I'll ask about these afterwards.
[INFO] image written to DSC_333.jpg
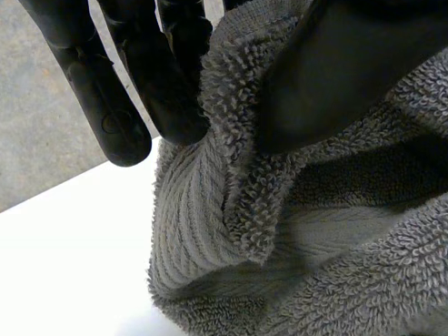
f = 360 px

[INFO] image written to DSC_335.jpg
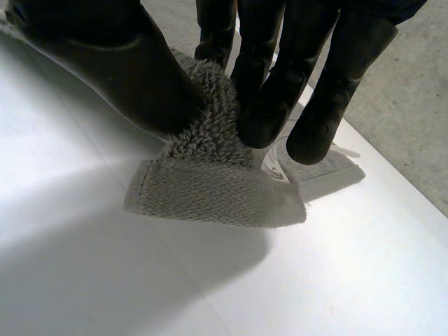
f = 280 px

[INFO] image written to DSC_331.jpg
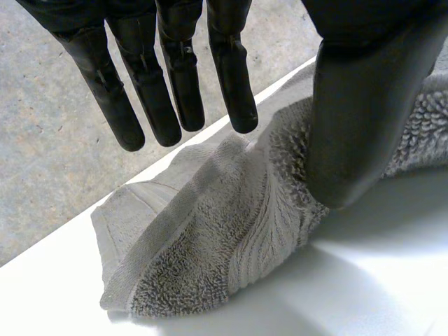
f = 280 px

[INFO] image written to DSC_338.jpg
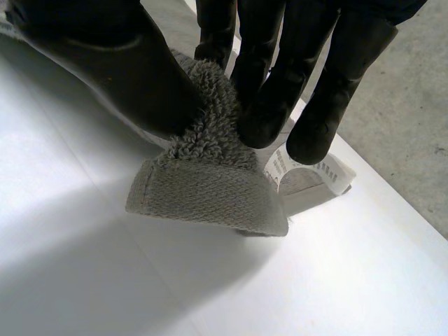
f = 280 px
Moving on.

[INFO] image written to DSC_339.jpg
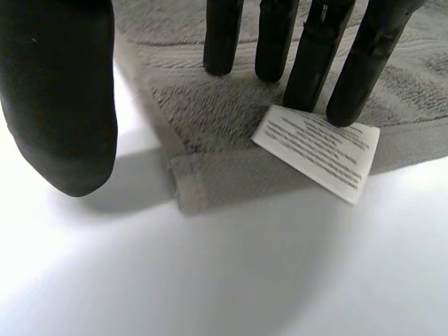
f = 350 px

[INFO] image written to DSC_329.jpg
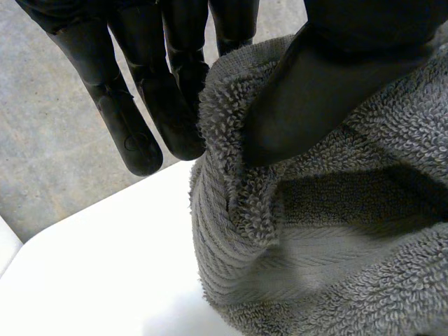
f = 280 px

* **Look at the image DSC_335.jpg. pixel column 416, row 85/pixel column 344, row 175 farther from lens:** Pixel column 416, row 85.
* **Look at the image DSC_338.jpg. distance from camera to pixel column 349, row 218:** 33.0 cm.
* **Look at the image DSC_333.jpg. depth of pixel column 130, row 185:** 51.1 cm.
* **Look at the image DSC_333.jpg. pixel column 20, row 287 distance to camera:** 39.3 cm.
